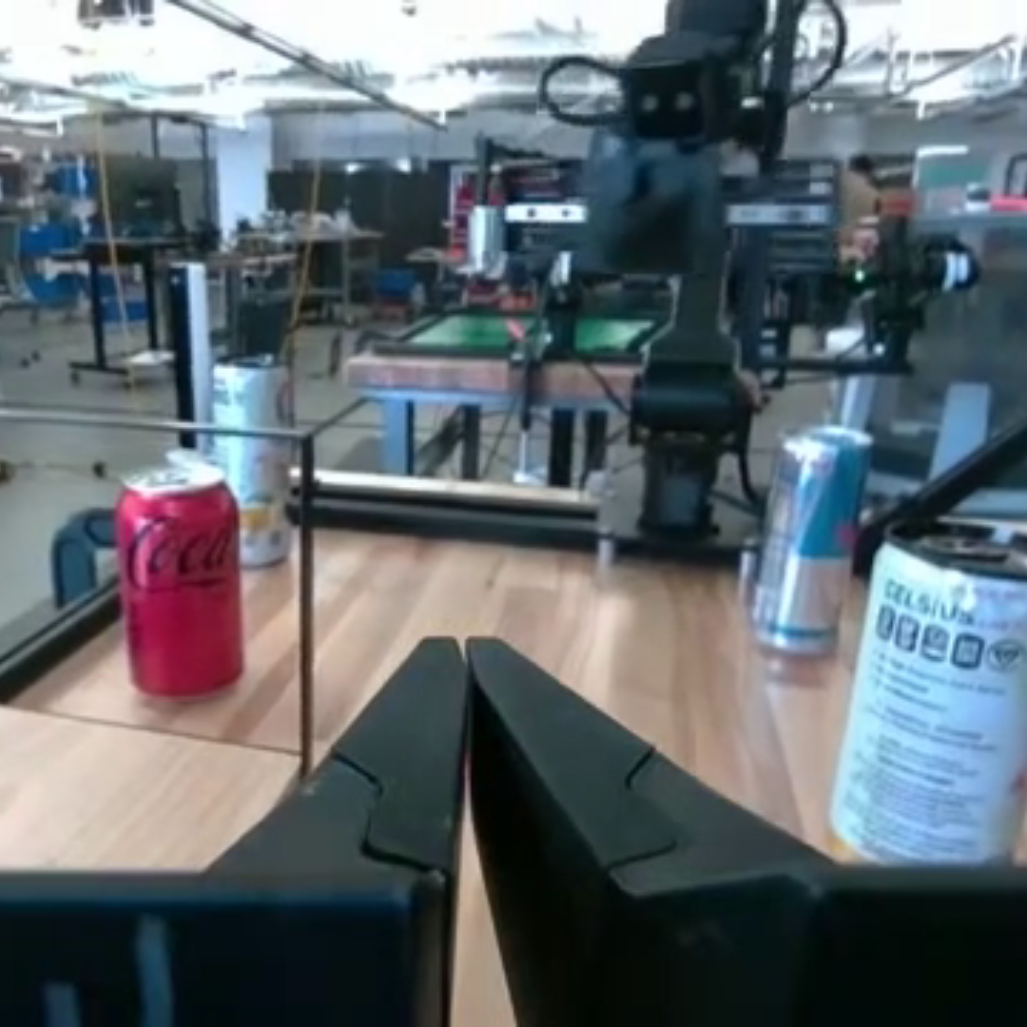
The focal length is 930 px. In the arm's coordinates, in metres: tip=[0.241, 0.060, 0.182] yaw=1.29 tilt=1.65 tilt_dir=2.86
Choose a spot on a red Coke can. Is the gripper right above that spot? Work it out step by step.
Red Coke can: at (178, 509)
Where the gripper would land: below the picture
Error right in the picture ≈ -0.117 m
Error up in the picture ≈ 0.363 m
Picture right, in the arm's axes = (cos(yaw), sin(yaw)) = (cos(1.29), sin(1.29)) = (0.277, 0.961)
Picture up, in the arm's axes = (-sin(yaw), cos(yaw)) = (-0.961, 0.277)
Move = error right * picture right + error up * picture up = -0.117 * (0.277, 0.961) + 0.363 * (-0.961, 0.277) = (-0.381, -0.012) m
Goal = tip + move = (0.241, 0.060) + (-0.381, -0.012) = (-0.140, 0.048) m
Distance to move = sqrt((-0.381)^2 + (-0.012)^2) = 0.381 m
Lined up (within 0.02 m)? 0.381 >= 0.02, so no
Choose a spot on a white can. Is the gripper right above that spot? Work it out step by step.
White can: at (977, 589)
Where the gripper would land: below the picture
Error right in the picture ≈ 0.165 m
Error up in the picture ≈ 0.156 m
Picture right, in the arm's axes = (cos(yaw), sin(yaw)) = (cos(1.29), sin(1.29)) = (0.277, 0.961)
Picture up, in the arm's axes = (-sin(yaw), cos(yaw)) = (-0.961, 0.277)
Move = error right * picture right + error up * picture up = 0.165 * (0.277, 0.961) + 0.156 * (-0.961, 0.277) = (-0.104, 0.202) m
Goal = tip + move = (0.241, 0.060) + (-0.104, 0.202) = (0.137, 0.262) m
Distance to move = sqrt((-0.104)^2 + 0.202^2) = 0.227 m
Lined up (within 0.02 m)? 0.227 >= 0.02, so no
